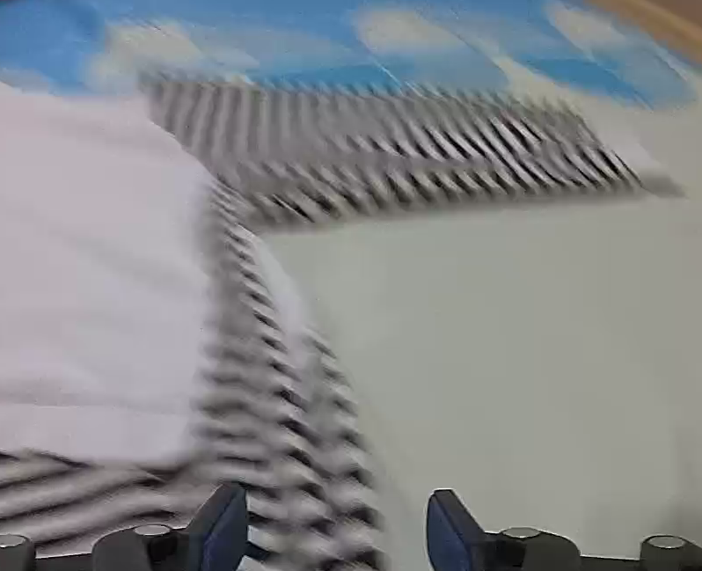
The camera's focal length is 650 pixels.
Which one is closer to the lens, the point at x=689, y=201 or the point at x=19, y=567, in this image?
=> The point at x=19, y=567.
Which one is closer to the lens, the point at x=274, y=179 or the point at x=445, y=1, in this image?
=> The point at x=274, y=179.
Which one is closer to the lens, the point at x=581, y=59 or the point at x=687, y=192, in this image?
=> The point at x=687, y=192.
How far away does the point at x=476, y=424 sit from the point where this was shot?
=> 11.3 in.
distance from the point at x=581, y=59 to the point at x=476, y=424?
=> 21.8 in.
